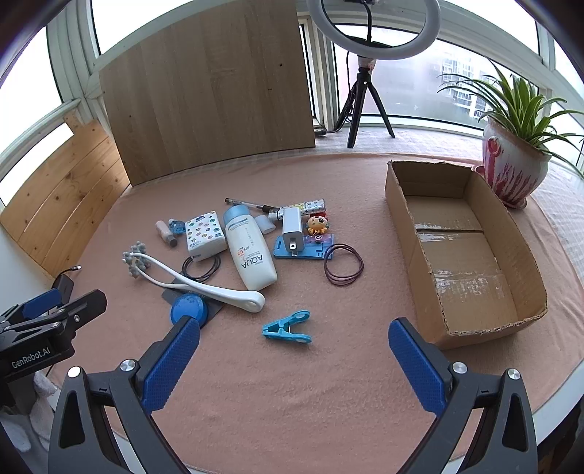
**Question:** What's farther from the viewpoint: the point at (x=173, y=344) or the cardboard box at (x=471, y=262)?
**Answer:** That's the cardboard box at (x=471, y=262).

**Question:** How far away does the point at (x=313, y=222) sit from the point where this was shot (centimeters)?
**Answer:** Roughly 29 centimeters from the viewpoint.

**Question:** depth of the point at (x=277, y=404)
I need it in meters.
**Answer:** Its depth is about 0.18 meters.

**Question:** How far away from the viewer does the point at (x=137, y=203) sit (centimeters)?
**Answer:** Somewhere near 46 centimeters.

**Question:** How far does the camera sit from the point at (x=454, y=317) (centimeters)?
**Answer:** That's 19 centimeters.

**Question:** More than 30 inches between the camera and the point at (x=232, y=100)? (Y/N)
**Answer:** N

